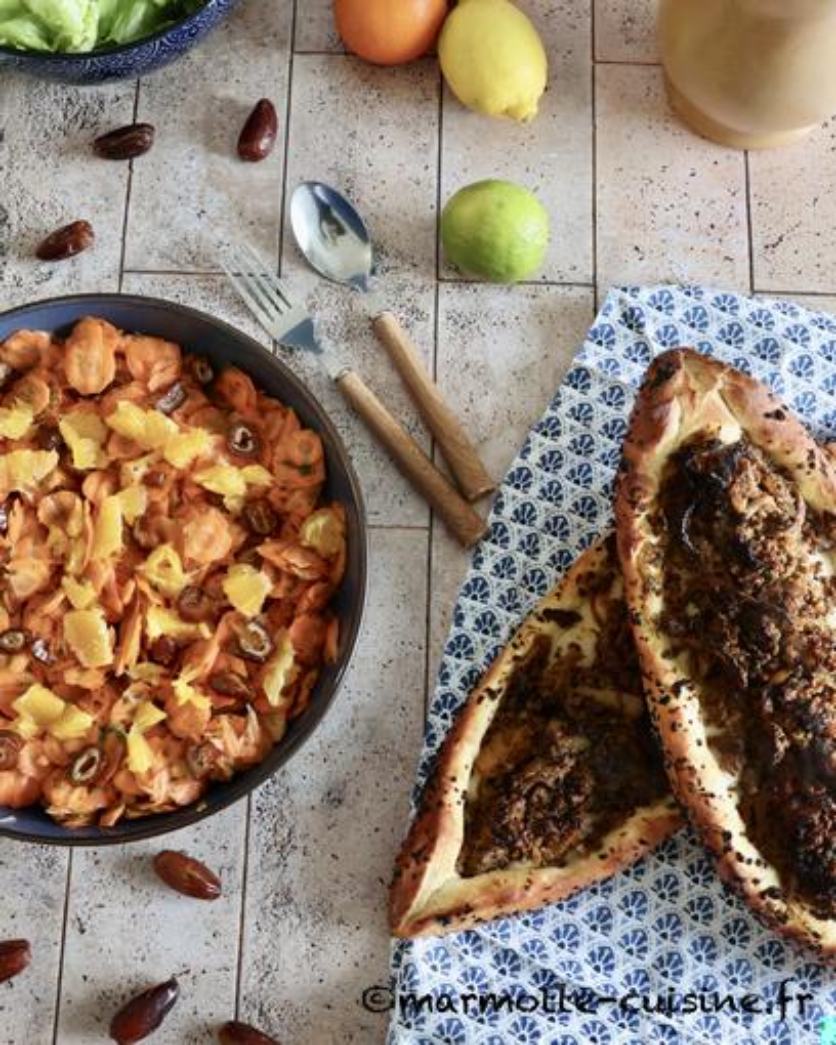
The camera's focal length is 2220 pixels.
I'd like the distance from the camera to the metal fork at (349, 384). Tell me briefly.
117.7 cm, roughly.

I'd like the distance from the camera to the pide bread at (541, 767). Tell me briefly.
108.0 cm, roughly.

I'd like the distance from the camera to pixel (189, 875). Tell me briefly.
113.0 cm, roughly.

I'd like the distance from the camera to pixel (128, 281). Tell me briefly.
121.5 cm, roughly.

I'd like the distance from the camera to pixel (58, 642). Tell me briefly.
109.5 cm, roughly.

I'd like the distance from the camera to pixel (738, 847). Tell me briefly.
104.9 cm, roughly.

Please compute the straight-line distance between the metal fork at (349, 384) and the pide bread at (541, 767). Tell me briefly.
The distance is about 23.6 cm.

